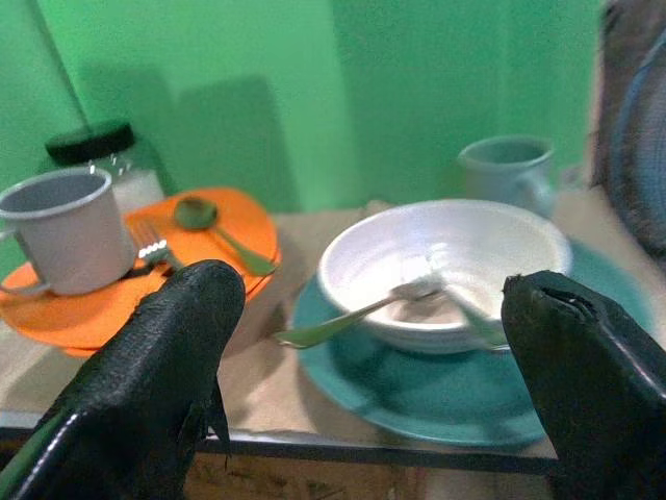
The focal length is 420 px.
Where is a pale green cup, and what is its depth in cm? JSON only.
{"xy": [510, 172], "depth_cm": 37.2}
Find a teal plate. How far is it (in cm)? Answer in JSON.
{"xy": [437, 391], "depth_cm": 26.1}
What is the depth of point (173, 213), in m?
0.437
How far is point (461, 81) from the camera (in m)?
0.442
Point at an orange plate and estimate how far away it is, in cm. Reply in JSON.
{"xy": [241, 217], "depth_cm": 40.8}
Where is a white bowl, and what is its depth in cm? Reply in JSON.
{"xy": [447, 261], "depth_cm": 34.3}
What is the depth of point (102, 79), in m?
0.514
